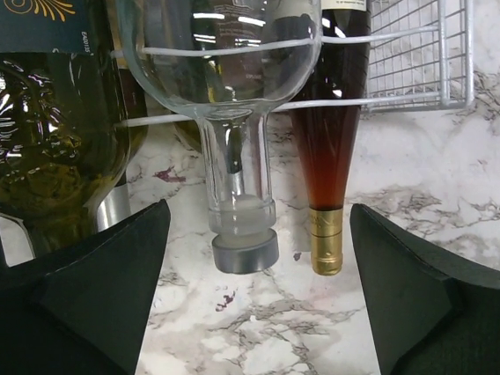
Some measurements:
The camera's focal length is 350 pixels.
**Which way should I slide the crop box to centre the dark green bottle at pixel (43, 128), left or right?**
left

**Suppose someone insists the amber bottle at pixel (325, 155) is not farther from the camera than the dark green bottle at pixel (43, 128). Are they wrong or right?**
wrong

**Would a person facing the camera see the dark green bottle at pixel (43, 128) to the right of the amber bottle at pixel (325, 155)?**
yes

